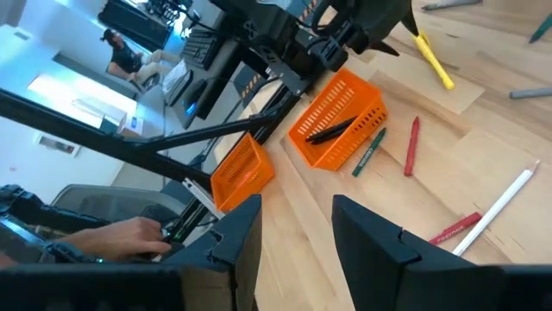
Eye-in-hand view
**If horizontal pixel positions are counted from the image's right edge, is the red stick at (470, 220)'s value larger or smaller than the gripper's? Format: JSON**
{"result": "smaller"}

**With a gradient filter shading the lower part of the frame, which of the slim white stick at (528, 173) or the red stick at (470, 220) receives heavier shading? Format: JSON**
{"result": "the red stick"}

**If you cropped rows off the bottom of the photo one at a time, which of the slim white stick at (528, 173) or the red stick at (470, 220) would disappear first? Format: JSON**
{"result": "the red stick"}

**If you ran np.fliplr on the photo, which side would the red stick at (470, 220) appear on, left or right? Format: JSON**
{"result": "left"}

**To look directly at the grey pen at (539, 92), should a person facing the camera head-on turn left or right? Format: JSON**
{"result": "left"}

